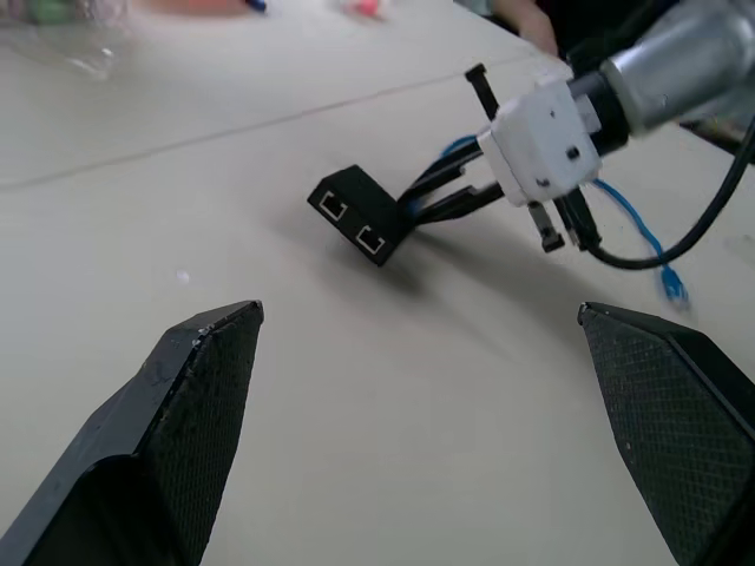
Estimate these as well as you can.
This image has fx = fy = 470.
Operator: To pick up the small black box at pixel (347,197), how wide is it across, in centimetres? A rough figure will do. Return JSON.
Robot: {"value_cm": 6}
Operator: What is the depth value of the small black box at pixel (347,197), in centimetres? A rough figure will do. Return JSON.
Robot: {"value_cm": 27}
